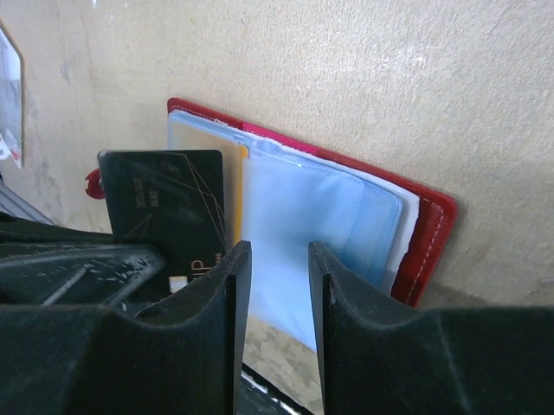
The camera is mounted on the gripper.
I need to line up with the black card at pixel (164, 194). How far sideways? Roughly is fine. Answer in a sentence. The side offset from the fingertips to the black card at pixel (164, 194) works out to 2in left.
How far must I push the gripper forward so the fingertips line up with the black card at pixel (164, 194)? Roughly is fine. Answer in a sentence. The black card at pixel (164, 194) lies ahead of the gripper tips, along the gripper axis, by 1in.
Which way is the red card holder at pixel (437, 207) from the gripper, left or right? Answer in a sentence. Measured against the claw, the red card holder at pixel (437, 207) lies right.
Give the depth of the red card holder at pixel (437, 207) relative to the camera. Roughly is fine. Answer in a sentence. The distance between the lens and the red card holder at pixel (437, 207) is 5in.
